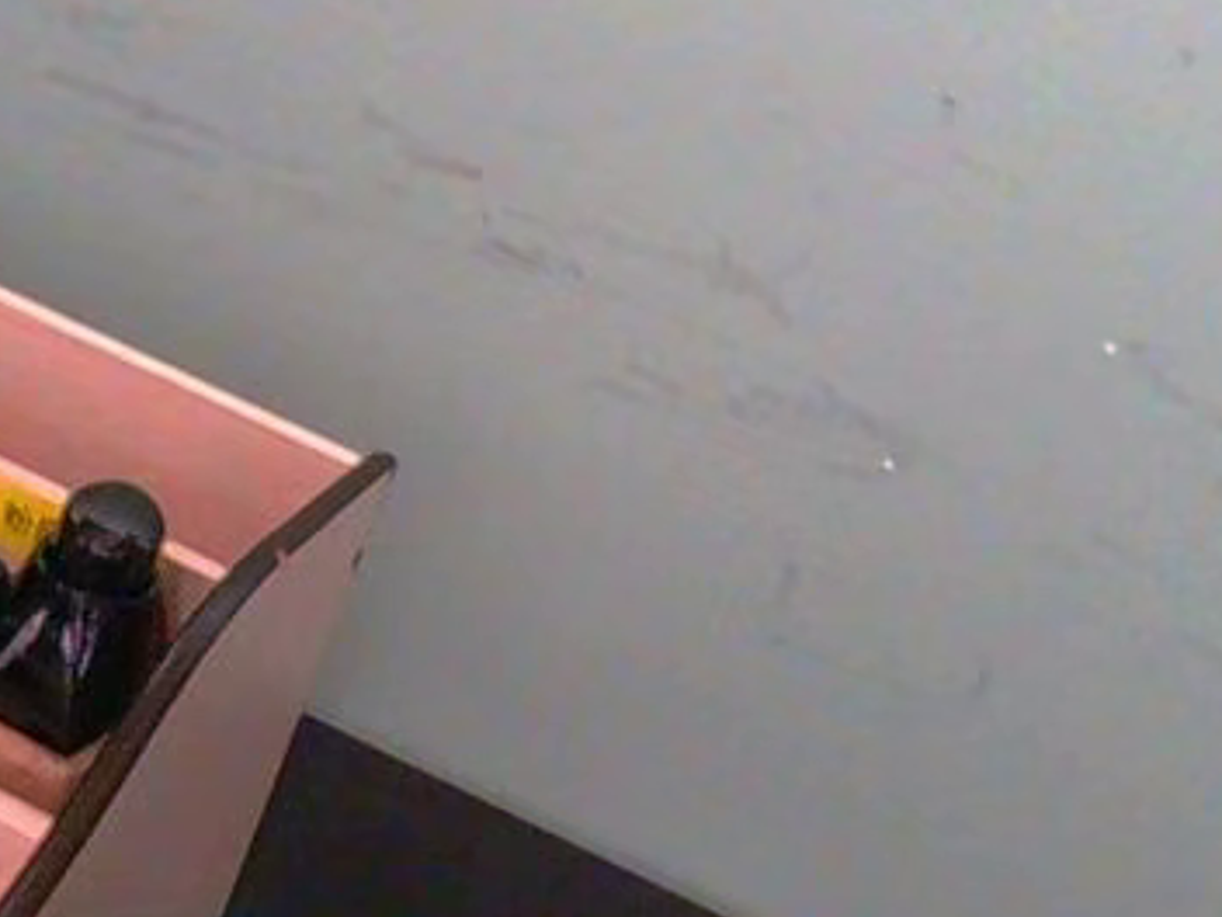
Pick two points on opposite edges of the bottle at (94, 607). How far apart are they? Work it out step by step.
True size ≈ 4.1 cm
Edge pixels: (15, 726), (158, 513)
Apparent size = sqrt((158 - 15)^2 + (726 - 513)^2) = 257 px
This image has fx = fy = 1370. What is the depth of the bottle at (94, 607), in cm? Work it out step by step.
Depth = focal length * true size / apparent size = 1370 * 4.1 / 257 = 21.9 cm
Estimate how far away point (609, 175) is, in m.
0.38
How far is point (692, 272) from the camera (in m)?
0.38
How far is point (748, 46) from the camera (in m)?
0.36
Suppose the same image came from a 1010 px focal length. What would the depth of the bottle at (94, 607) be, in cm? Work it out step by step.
Depth = focal length * true size / apparent size = 1010 * 4.1 / 257 = 16.1 cm
